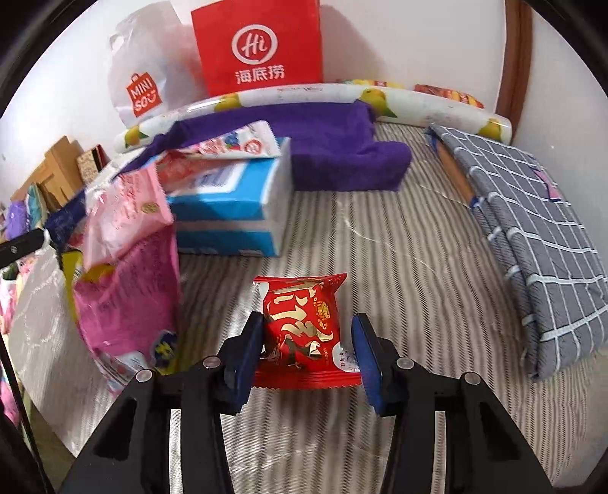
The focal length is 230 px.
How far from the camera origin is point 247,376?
0.079 m

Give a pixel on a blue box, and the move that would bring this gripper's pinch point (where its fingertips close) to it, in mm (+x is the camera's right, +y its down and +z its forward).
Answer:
(228,212), offset (-53, -66, 15)

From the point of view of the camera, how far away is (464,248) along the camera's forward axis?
179 mm

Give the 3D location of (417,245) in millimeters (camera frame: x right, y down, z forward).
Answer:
(92, -11, 184)

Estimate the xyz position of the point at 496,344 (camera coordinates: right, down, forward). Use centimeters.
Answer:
(14.1, 6.4, 12.4)

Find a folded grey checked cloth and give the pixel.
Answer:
[532,228]

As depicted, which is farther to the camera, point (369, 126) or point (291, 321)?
point (369, 126)

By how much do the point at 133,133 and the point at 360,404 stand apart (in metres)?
0.601

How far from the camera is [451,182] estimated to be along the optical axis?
0.238 meters

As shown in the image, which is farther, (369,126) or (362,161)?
(369,126)

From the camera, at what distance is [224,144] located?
0.490ft

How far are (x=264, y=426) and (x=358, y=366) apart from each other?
0.071m

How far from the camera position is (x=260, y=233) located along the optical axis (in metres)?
0.156

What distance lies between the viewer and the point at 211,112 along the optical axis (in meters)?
0.338

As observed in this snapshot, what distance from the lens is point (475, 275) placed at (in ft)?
0.531

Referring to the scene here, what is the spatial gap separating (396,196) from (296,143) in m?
0.156

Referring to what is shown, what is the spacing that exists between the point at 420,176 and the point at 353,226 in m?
0.125

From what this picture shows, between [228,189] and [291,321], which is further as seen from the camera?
[228,189]

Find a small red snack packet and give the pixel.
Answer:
(300, 322)

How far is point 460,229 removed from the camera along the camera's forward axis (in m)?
0.192
